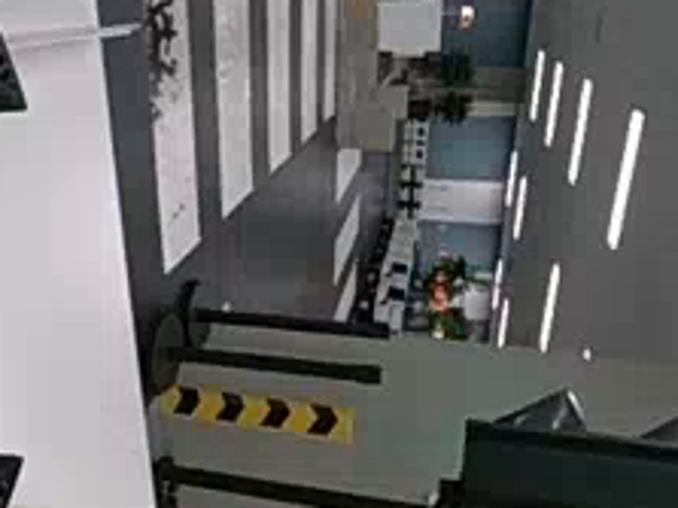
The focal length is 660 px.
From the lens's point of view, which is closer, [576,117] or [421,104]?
[576,117]

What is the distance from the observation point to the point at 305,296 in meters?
5.785

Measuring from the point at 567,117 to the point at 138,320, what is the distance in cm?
819.9

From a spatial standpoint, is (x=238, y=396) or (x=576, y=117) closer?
(x=238, y=396)

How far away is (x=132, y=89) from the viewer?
2.206 m

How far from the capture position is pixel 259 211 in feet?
13.096

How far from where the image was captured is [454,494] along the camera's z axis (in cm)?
175.3

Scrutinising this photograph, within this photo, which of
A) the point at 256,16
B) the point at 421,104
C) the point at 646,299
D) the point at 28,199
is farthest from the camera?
the point at 421,104

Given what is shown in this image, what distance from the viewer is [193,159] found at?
2806 millimetres

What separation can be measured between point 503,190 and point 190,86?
1253.5 centimetres

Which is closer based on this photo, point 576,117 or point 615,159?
point 615,159

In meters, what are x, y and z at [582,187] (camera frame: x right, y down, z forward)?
(2.739, -0.756, 7.954)

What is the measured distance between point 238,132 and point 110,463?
9.626 ft

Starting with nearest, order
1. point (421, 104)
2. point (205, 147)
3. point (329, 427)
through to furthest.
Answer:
point (329, 427) < point (205, 147) < point (421, 104)

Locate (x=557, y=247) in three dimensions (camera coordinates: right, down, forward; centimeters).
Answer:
(280.6, -6.8, 899.4)

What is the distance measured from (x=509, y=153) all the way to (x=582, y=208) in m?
6.771

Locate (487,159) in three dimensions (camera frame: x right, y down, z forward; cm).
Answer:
(307.1, -197.5, 1447.9)

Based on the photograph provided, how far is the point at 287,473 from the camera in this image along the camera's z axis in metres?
2.613

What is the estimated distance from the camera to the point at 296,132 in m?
4.808

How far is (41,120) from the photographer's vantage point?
0.474 metres

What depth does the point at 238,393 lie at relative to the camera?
271.9cm

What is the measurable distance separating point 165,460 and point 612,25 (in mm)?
6667

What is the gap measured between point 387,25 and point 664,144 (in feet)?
13.193
